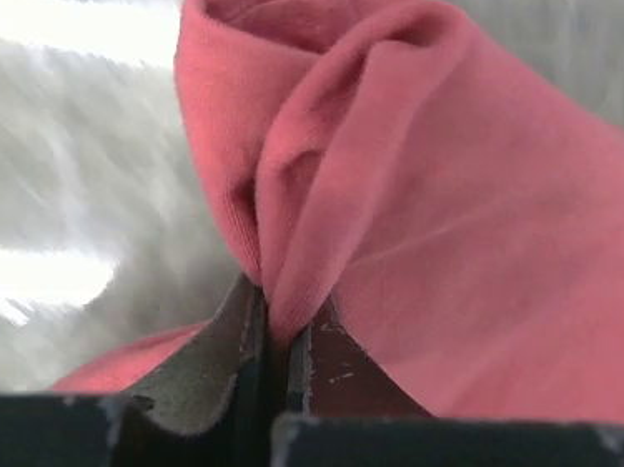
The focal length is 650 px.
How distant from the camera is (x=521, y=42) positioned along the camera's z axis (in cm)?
22.4

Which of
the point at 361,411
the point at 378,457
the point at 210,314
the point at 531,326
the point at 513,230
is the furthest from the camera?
the point at 210,314

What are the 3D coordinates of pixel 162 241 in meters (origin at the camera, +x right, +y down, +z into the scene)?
(-0.054, 0.003, 0.238)

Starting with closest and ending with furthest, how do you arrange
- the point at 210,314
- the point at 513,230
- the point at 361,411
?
the point at 361,411 → the point at 513,230 → the point at 210,314

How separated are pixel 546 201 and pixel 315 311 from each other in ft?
0.38

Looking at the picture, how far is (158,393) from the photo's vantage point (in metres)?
0.08

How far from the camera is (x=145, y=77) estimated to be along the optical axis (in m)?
0.22

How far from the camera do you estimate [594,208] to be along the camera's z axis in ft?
0.69

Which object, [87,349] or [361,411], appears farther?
[87,349]

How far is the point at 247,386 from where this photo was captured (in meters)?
0.08

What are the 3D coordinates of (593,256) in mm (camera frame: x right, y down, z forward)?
(96, 8, 222)

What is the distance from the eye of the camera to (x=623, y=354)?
243mm

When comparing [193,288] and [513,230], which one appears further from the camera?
[193,288]

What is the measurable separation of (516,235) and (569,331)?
0.05 metres

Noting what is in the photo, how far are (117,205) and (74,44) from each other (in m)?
0.06

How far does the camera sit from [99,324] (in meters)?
0.25

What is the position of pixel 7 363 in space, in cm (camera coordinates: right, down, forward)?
(-11.6, 4.9, 24.9)

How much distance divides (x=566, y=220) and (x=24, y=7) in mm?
193

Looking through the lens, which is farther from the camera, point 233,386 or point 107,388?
point 107,388

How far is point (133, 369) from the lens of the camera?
23.8 centimetres

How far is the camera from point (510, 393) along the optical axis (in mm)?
231

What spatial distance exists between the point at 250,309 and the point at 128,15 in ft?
0.47

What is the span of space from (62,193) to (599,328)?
200 mm
